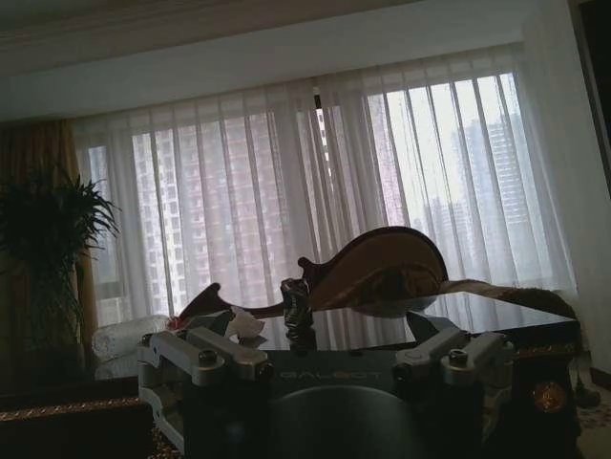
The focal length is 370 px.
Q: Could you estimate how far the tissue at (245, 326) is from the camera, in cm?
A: The camera is 73.8 cm from the tissue at (245, 326).
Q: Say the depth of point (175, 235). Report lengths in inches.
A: About 110.5 in from the camera.
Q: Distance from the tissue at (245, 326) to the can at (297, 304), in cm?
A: 11.7 cm or so.
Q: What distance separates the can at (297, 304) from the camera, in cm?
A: The depth is 70.9 cm.
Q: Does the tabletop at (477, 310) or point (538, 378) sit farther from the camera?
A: Looks like the tabletop at (477, 310).
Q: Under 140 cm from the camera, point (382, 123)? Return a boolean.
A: False
